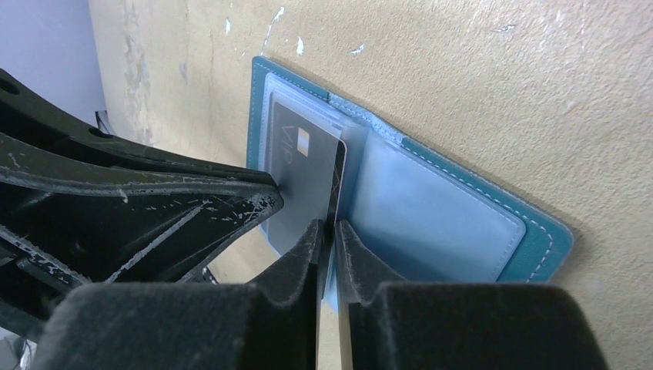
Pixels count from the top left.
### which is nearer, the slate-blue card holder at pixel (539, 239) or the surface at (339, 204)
the slate-blue card holder at pixel (539, 239)

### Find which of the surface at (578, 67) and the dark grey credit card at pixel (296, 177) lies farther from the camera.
the dark grey credit card at pixel (296, 177)

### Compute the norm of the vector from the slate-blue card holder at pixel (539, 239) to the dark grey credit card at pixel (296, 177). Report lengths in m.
0.102 meters

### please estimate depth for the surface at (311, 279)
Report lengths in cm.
8.1 centimeters

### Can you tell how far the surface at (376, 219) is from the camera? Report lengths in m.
0.133 meters

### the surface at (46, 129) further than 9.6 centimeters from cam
yes

